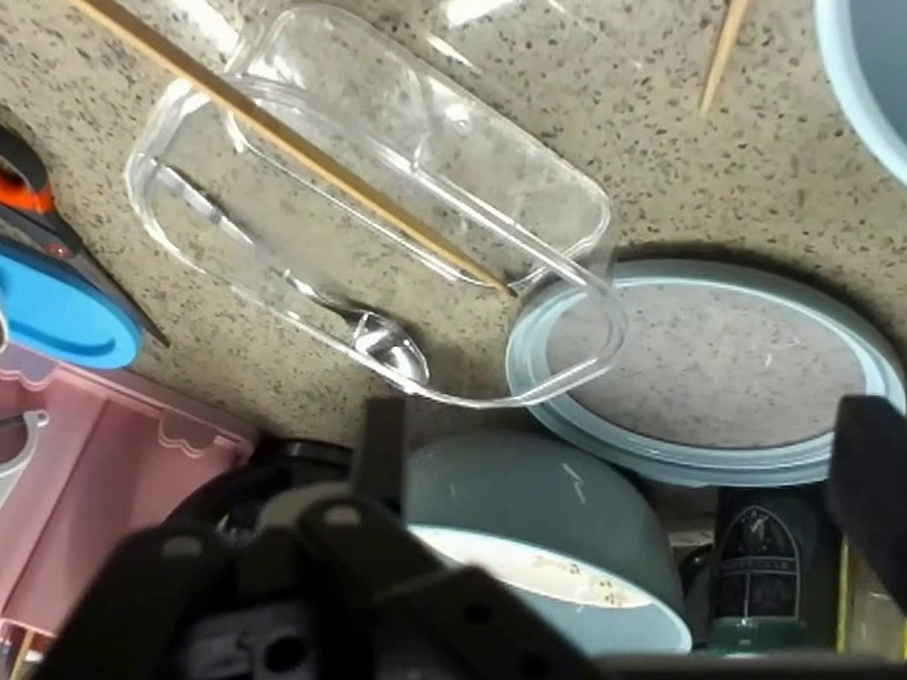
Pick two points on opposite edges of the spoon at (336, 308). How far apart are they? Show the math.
Real size: about 14.7 cm
Endpoints: (192, 209), (428, 371)
Size in pixels = sqrt((428 - 192)^2 + (371 - 209)^2) = 286 px
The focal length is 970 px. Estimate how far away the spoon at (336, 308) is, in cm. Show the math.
Distance from the camera = focal length * real size / size in pixels = 970 * 14.7 / 286 = 49.9 cm
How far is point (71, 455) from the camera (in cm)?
64.4
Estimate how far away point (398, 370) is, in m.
0.520
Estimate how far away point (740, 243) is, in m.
0.398
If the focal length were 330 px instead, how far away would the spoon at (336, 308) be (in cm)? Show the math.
Distance from the camera = focal length * real size / size in pixels = 330 * 14.7 / 286 = 17.0 cm
